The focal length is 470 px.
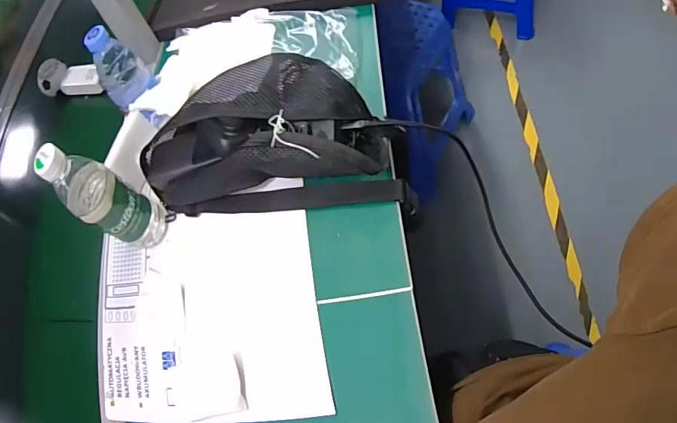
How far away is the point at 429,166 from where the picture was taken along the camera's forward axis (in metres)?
1.224

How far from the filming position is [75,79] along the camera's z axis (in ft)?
2.235

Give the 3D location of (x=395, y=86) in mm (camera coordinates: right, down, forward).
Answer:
(122, -274, 994)

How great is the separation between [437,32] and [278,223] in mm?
726

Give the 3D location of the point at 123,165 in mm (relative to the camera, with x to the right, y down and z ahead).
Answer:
(-268, -43, 530)

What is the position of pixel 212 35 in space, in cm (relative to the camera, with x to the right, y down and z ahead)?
(-20.0, -24.9, 65.0)

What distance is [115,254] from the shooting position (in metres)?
0.548

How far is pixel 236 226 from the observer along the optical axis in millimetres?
524

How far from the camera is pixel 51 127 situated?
76.8cm

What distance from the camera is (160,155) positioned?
0.536 meters

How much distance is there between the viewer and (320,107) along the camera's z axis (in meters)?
0.467

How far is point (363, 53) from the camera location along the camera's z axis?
58.5 cm

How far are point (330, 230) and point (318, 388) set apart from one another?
0.534ft

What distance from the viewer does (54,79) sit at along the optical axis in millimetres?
689
